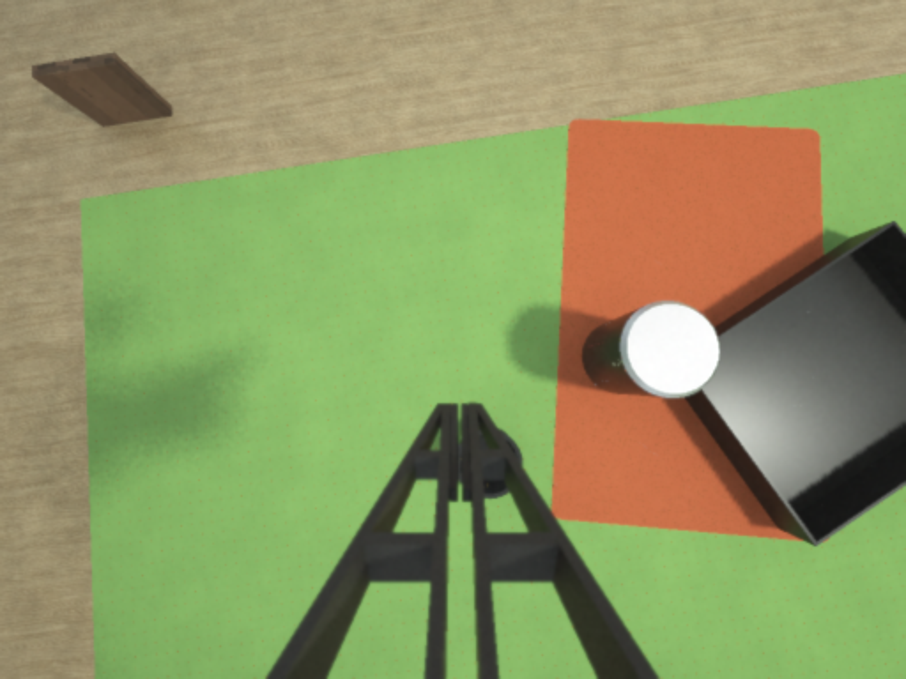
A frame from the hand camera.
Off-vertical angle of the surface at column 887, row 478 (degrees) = 0
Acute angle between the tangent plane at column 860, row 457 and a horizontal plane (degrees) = 1
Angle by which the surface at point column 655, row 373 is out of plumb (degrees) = 90
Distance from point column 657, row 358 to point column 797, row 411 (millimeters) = 218
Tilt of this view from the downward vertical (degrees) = 7
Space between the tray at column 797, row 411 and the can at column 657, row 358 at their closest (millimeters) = 6
